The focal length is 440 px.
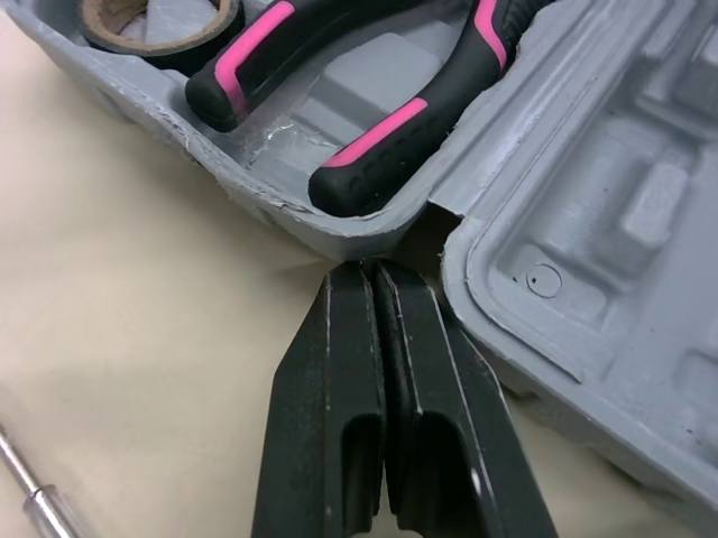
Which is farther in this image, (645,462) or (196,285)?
(196,285)

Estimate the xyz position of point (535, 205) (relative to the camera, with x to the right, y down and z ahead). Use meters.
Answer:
(0.038, -0.013, 0.095)

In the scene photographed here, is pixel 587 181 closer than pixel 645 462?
No

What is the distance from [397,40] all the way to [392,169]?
51 mm

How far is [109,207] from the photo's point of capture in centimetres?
11.2

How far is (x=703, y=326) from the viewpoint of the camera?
0.089m

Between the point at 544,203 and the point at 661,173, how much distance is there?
0.034 m

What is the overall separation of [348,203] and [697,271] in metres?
0.077

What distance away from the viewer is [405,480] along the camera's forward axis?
6.0 centimetres

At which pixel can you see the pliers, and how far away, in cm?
[383,127], 9.4 cm

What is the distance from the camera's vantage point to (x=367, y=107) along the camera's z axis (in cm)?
11.1

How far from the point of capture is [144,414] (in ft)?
0.304

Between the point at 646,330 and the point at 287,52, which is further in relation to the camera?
the point at 287,52

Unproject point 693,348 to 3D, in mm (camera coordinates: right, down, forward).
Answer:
(68, 16, 87)

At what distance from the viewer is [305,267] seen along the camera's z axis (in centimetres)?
10.1

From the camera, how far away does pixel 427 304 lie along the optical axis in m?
0.073

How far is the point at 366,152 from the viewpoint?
90 millimetres

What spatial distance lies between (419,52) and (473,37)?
0.055ft
